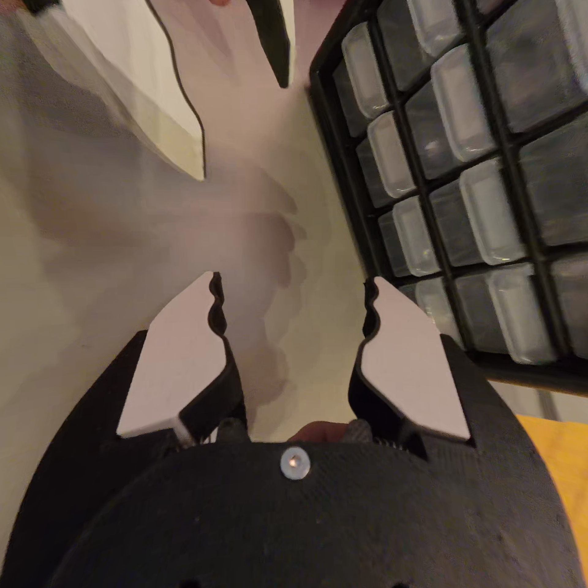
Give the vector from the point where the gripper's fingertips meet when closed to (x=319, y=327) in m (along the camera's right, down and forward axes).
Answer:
(0.019, 0.036, 0.050)

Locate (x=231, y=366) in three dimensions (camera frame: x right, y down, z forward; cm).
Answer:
(-1.9, 2.2, 7.4)

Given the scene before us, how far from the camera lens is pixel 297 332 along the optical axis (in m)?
0.184

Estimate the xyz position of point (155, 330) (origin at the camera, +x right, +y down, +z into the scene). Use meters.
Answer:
(-0.049, 0.013, 0.086)

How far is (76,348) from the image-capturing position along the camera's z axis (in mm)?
124

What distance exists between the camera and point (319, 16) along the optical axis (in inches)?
9.02

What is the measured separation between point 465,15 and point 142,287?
221 mm

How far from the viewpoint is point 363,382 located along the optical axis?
0.230ft

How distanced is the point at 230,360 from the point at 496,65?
0.185 meters

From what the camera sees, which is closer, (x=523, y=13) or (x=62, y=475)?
(x=62, y=475)

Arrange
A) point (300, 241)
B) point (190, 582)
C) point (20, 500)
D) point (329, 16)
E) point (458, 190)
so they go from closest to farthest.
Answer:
point (190, 582)
point (20, 500)
point (458, 190)
point (300, 241)
point (329, 16)

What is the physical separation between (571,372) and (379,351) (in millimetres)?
123

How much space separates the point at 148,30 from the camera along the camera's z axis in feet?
0.227

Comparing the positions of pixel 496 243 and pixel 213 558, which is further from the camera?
pixel 496 243

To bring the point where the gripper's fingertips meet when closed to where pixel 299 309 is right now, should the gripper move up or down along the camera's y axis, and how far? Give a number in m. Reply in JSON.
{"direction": "down", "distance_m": 0.022}

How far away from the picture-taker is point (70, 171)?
0.427 ft

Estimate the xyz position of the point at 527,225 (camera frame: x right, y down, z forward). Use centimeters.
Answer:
(12.1, -3.6, 12.8)

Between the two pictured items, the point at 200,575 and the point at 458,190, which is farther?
the point at 458,190

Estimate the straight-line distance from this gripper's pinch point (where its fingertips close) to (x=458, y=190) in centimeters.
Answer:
11.3

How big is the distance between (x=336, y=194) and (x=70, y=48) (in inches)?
7.12

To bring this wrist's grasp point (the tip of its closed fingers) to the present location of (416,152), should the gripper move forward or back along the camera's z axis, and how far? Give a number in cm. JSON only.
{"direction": "forward", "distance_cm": 2.1}

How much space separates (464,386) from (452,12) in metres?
0.182

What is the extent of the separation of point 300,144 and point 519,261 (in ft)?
0.568

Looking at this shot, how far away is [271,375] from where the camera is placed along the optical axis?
0.170 metres

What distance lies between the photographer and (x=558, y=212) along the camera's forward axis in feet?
0.394

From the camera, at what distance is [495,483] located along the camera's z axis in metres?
0.050

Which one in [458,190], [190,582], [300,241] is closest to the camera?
[190,582]
